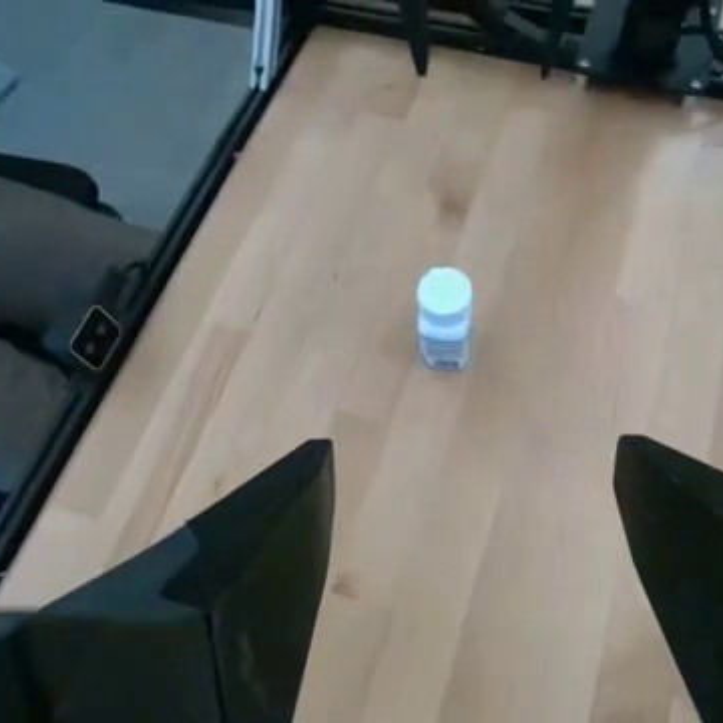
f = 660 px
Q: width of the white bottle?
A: approx. 1.5 in
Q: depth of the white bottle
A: approx. 18.2 in
